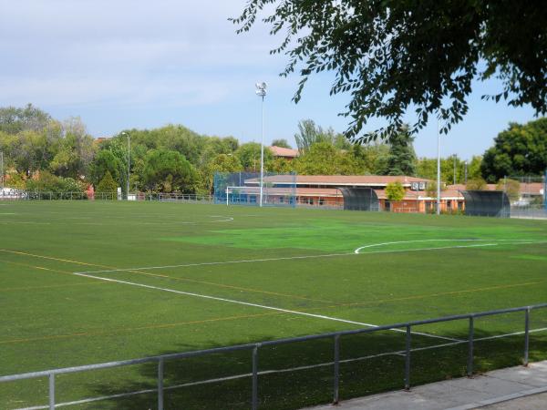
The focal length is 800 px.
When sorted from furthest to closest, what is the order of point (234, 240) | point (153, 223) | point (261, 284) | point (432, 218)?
1. point (432, 218)
2. point (153, 223)
3. point (234, 240)
4. point (261, 284)

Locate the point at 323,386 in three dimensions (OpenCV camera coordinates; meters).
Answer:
(0.76, 2.78, 12.28)

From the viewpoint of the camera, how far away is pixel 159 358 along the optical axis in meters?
9.05

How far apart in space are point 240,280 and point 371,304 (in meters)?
6.34

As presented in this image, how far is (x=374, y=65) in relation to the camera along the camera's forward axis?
38.9 ft

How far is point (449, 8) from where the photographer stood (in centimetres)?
1089

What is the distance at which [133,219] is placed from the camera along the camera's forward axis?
65.9 metres

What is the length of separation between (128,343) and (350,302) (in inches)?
317

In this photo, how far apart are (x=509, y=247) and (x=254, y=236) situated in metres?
14.4

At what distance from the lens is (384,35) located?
11852mm

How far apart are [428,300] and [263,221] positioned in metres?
40.7

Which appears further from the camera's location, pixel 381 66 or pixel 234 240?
pixel 234 240

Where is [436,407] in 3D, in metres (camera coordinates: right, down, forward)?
(2.26, 2.82, 11.15)

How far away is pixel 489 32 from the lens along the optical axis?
10.6 meters

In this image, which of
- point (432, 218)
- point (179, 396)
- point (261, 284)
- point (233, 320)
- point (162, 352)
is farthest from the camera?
point (432, 218)

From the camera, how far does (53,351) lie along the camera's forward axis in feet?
50.5

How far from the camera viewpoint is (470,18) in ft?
31.7

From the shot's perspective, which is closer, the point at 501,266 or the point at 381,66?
the point at 381,66

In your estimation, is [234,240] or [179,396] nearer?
[179,396]

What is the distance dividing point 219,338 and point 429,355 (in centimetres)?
455

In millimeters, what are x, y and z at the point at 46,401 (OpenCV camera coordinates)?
(-3312, 2861, 11680)

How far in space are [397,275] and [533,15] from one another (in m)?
19.6

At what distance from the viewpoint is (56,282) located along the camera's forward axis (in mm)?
25969
